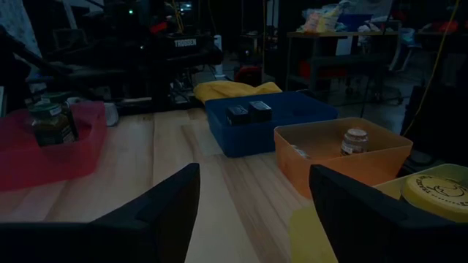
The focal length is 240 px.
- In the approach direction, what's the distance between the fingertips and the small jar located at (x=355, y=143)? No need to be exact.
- 277 mm
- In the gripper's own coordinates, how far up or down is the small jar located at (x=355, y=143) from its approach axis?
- 103 mm down
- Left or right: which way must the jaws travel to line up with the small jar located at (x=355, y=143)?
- Right
